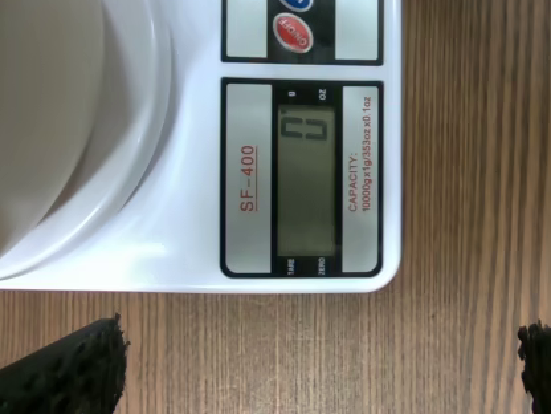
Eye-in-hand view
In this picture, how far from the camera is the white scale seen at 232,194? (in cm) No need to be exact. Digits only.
15
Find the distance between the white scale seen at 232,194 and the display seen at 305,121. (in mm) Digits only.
35
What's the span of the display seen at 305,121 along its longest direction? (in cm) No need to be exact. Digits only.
5
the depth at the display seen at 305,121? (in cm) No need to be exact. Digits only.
15
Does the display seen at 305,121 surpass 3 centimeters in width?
no
